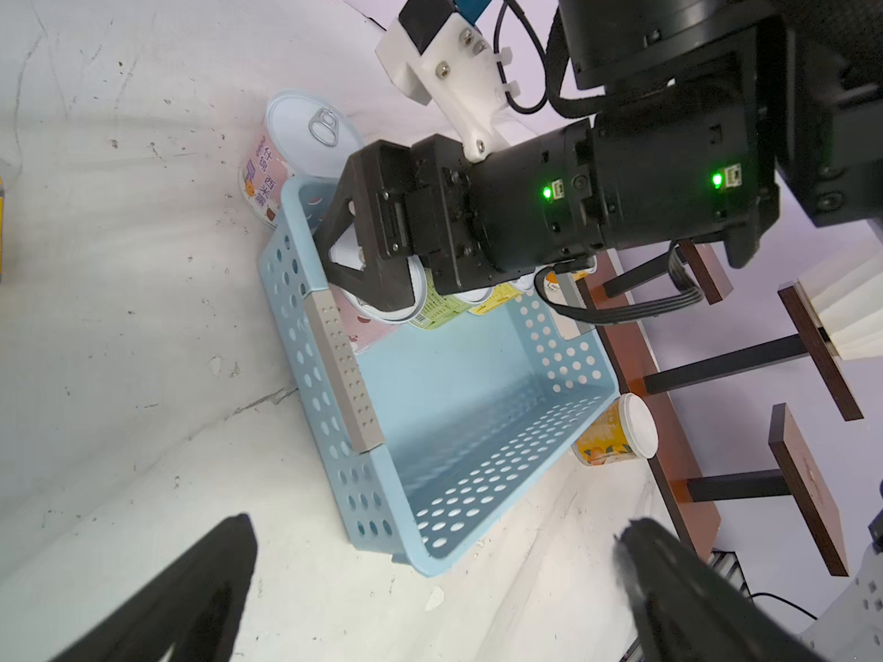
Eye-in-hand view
[INFO] the pink can at pixel (306,141) side relative to gripper (left/right): left
[INFO] gripper advance to level with the basket at pixel (442,418) (centimeters): 20
[INFO] the pink can at pixel (306,141) camera distance (centimeters): 26
[INFO] Vertical fingertip aim correction toward the pink can at pixel (306,141) (wrist cam): up
